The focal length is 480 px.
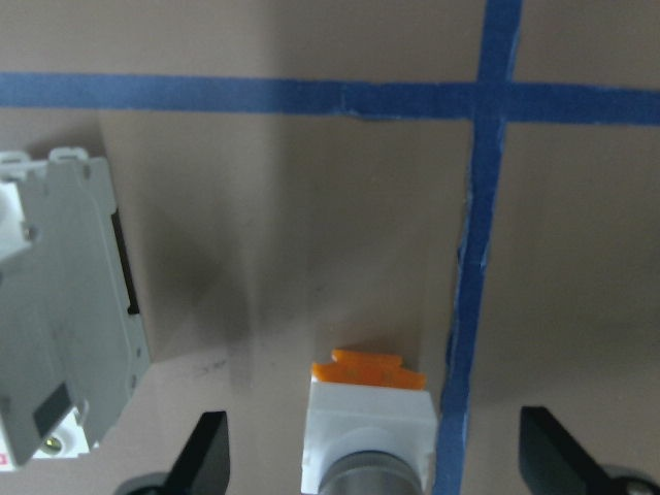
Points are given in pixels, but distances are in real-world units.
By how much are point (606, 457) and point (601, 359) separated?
4.3 cm

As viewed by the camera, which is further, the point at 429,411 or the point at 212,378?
the point at 212,378

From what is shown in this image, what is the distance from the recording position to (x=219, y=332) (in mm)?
165

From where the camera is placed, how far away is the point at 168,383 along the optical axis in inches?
6.76

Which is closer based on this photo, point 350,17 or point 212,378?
point 350,17

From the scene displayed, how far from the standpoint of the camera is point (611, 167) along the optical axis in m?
0.143

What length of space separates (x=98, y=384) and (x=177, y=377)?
3.8 centimetres

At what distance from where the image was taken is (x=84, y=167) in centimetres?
13.4

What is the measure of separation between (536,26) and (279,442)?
162mm

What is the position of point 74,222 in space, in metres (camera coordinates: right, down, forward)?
(-0.070, -0.006, 0.128)

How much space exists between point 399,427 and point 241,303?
2.55 inches

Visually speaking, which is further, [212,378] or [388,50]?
[212,378]

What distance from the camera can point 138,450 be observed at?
0.182 m

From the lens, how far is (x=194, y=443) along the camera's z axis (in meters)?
0.124

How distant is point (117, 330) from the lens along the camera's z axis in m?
0.148

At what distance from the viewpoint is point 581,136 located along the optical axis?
0.460 feet

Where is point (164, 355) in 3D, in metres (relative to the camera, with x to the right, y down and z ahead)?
(-0.060, 0.039, 0.168)
